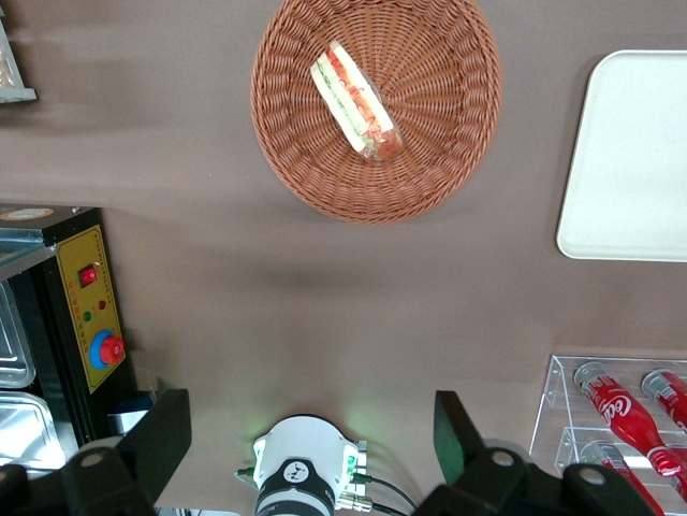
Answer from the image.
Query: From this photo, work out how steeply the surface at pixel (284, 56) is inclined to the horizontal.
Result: 61 degrees.
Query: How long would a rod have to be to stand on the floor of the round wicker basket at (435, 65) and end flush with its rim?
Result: 4.6cm.
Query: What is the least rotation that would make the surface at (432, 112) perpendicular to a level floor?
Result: 88 degrees.
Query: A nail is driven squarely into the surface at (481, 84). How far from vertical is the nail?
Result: 66 degrees.
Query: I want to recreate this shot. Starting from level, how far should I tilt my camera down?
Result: 69 degrees.
